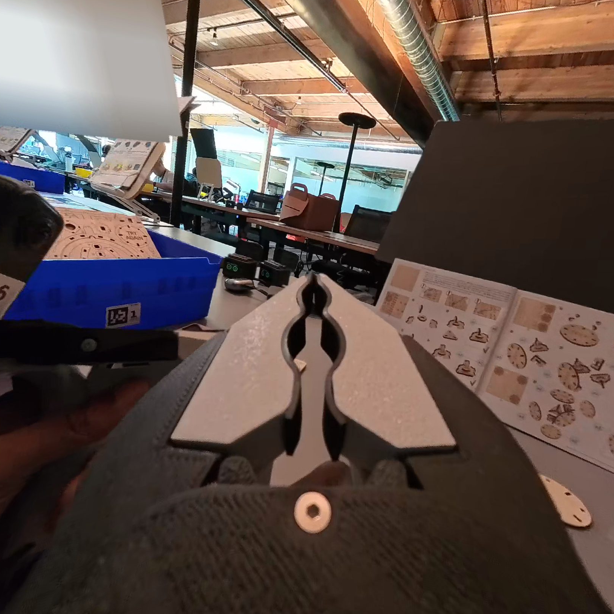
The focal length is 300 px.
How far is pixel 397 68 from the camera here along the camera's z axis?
3837 mm

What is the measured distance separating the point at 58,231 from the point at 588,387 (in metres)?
0.524

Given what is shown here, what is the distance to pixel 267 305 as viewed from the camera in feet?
0.358

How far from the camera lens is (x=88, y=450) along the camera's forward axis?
0.508 ft

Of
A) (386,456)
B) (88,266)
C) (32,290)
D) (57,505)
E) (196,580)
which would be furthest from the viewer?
(88,266)

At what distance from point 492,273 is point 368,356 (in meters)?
0.432

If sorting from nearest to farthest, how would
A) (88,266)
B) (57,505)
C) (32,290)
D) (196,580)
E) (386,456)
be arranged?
(196,580)
(386,456)
(57,505)
(32,290)
(88,266)

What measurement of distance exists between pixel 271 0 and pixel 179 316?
4876mm

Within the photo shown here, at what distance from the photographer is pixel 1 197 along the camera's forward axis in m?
0.158

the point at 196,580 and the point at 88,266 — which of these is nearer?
the point at 196,580

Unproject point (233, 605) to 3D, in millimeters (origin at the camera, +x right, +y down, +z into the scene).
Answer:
(-10, 40, 41)

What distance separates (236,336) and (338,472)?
0.182m

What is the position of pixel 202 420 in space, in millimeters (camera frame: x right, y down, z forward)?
(-23, 26, 70)

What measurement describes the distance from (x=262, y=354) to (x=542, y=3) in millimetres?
5030

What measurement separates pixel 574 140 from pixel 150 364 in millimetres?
603

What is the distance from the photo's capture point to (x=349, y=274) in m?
2.204

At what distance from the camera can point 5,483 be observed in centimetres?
12.4

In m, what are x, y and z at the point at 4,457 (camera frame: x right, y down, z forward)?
(-0.118, 0.059, 0.123)

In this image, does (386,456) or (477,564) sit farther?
(386,456)

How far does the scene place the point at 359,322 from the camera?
9.9 centimetres

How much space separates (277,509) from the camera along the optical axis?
2.01 inches

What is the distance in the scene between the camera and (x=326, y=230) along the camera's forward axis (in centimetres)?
260.0

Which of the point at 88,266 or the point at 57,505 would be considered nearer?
the point at 57,505
